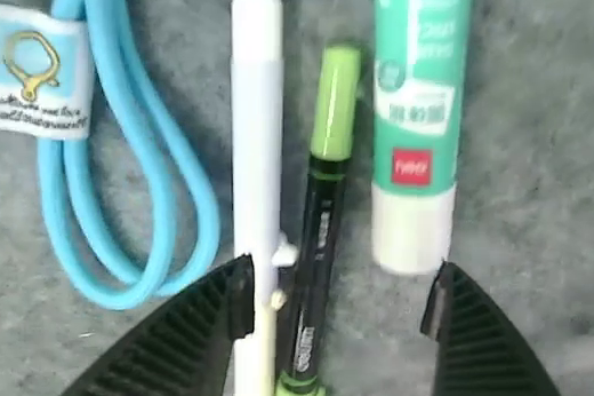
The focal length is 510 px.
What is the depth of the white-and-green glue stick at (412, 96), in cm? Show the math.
Real size ≈ 1.9 cm
Opposite edges: (373, 96), (461, 96)
Size in pixels = 461 - 373 = 88 px
Distance = focal length · real size / size in pixels = 510 · 1.9 / 88 = 11.0 cm
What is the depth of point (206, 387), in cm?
9.4
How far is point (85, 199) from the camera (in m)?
0.14
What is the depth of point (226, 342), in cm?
11.0
